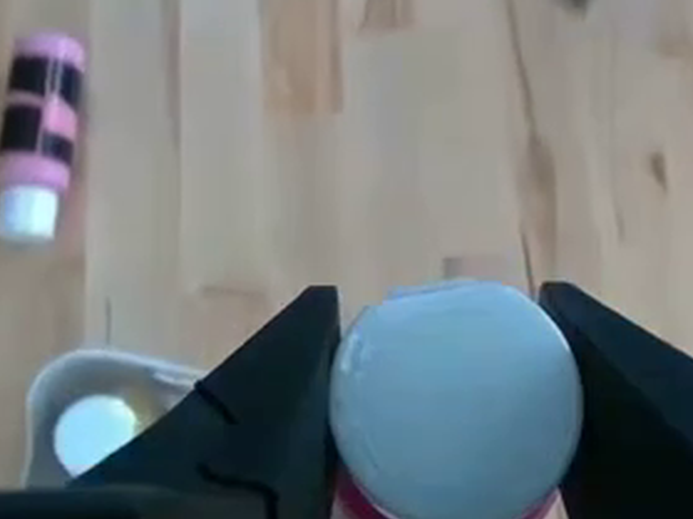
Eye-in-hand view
### If the gripper is at the image centre, which way, right or left, must it move in the image to get away from the white cap at <458, 378>?
Left.

### To bring the camera into contact with one of the paint bottle at <38, 137> or the white cap at <458, 378>, which needs less travel?
The white cap.

### If a hook dragged the paint bottle at <38, 137> horizontally until it reached the nearer side edge of the picture, would it move right or left?
Left.

### Going sideways from the right border of the picture to the white cap at <458, 378>, would the path cross the paint bottle at <38, 137>'s horizontal position?
No.

